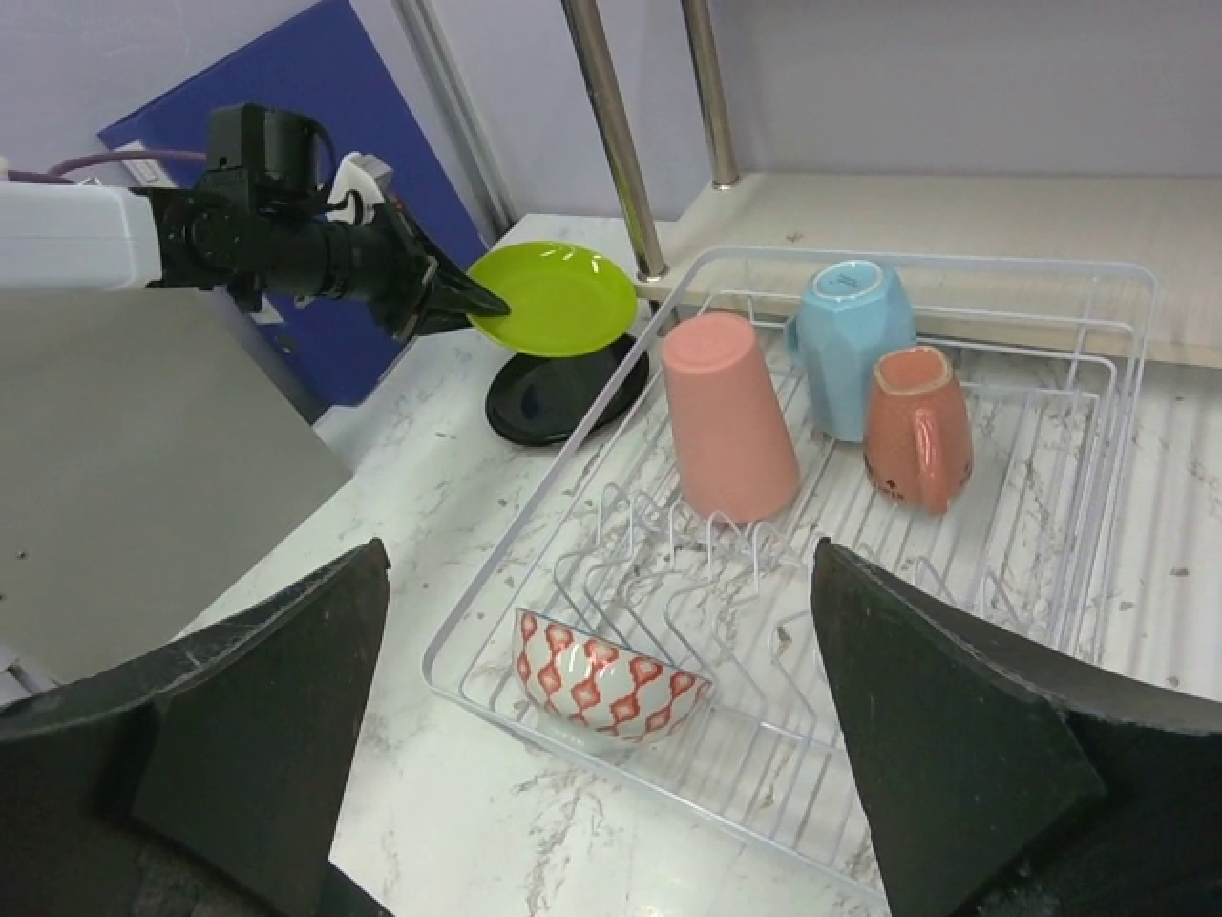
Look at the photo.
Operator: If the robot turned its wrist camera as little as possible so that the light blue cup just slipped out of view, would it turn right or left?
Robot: Left
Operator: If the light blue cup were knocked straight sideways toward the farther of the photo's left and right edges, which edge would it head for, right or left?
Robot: Left
